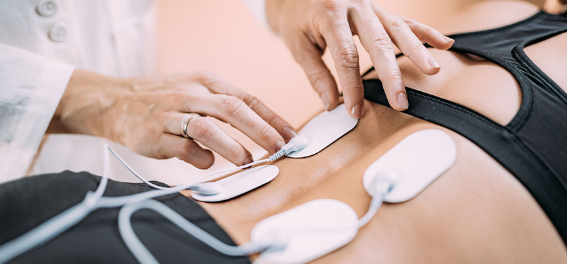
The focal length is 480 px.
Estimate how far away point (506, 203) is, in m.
0.324
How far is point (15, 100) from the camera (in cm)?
44.3
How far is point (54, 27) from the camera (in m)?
0.519
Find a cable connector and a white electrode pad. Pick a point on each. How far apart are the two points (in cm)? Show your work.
Cable connector: at (290, 146), depth ≈ 40.3 cm
White electrode pad: at (414, 163), depth ≈ 33.4 cm
Gap in the image plane ≈ 8.5 cm
Depth gap = 40.3 - 33.4 = 6.9 cm
Distance = sqrt(gap in the image plane^2 + depth gap^2) = sqrt(8.5^2 + 6.9^2) = 10.9 cm
